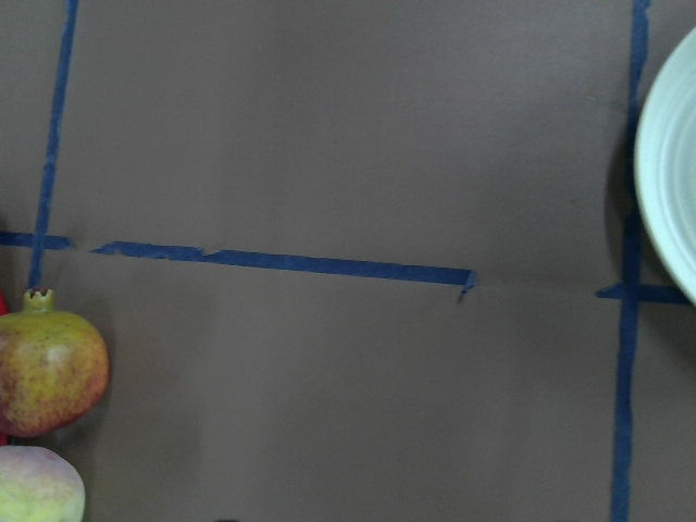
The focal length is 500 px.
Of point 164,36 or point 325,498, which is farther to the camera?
point 164,36

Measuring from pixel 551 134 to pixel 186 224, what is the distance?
0.255 metres

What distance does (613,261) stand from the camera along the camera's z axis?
30.9 cm

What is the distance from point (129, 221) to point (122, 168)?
4.1 cm

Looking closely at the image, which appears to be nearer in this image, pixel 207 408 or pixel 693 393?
pixel 693 393

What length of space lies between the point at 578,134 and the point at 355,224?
154mm

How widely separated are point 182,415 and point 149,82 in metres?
0.243

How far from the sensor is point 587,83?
322mm

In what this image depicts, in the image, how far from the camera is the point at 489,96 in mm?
331

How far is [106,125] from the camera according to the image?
37.5 centimetres

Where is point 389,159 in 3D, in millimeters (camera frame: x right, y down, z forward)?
(28, -67, 338)

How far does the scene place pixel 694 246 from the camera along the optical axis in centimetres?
29.3

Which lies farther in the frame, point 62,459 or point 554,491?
point 62,459

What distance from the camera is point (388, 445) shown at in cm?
32.0

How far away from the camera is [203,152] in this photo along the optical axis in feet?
1.182

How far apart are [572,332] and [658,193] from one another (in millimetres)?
97

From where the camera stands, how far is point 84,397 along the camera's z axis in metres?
0.327

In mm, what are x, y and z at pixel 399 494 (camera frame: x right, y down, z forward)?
(32, 148, 316)

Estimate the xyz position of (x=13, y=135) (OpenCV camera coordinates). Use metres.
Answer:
(-0.259, -0.096, 0.387)

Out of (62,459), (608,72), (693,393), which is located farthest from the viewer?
(62,459)

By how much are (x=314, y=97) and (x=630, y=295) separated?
242 mm

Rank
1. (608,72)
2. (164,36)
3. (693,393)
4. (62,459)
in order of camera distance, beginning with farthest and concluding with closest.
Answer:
(164,36), (62,459), (608,72), (693,393)

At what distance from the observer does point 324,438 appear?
1.075ft
